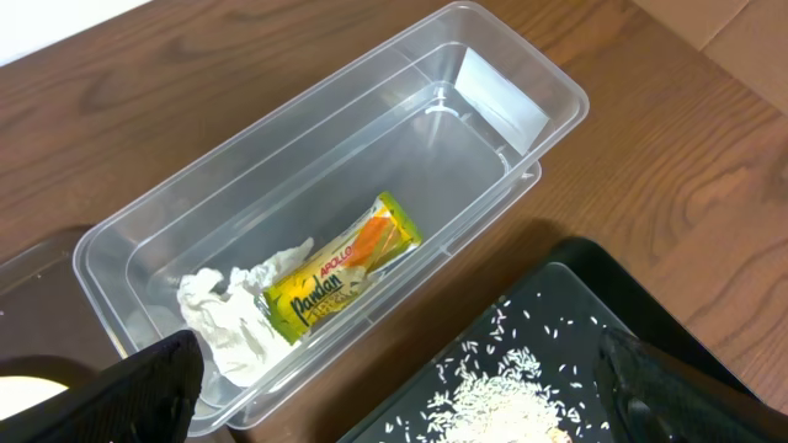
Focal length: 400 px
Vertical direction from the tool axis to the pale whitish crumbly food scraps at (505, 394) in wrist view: Down.
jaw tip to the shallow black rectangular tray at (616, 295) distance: 11 inches.
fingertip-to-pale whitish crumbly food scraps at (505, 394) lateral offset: Right: 3 inches.
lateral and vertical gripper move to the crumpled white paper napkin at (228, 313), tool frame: The in-plane displacement from the gripper axis to the crumpled white paper napkin at (228, 313) amounts to 4 inches to the left and 4 inches down.
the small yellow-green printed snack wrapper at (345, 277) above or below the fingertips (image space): Above.
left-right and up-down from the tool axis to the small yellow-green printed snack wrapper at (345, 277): Left: 1 inch and down: 4 inches.
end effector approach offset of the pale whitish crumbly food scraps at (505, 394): 6 inches.
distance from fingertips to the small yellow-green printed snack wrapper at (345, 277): 8 inches.
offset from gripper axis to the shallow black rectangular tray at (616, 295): It's 7 inches to the right and 4 inches down.
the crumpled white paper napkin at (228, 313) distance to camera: 11 inches.
